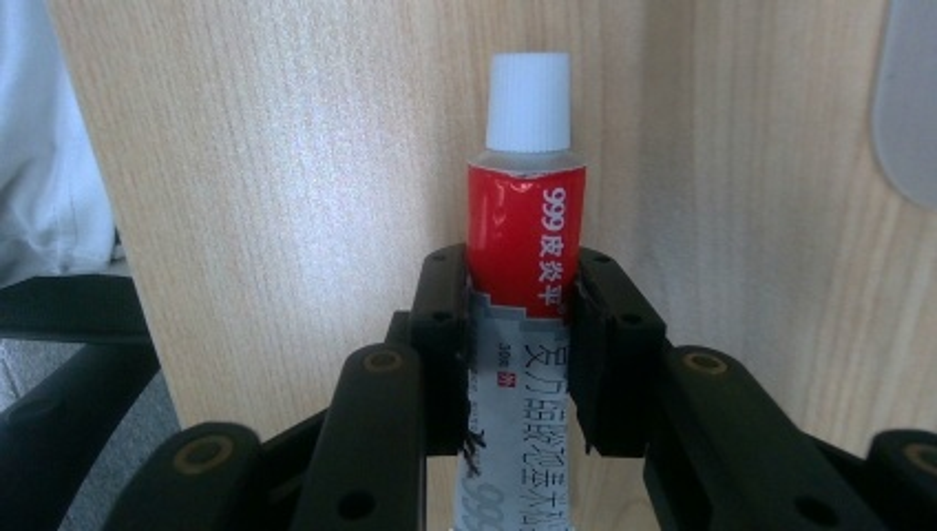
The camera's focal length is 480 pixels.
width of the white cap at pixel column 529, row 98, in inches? ~0.5 inches
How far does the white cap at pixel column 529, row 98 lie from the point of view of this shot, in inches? ~3.1 inches
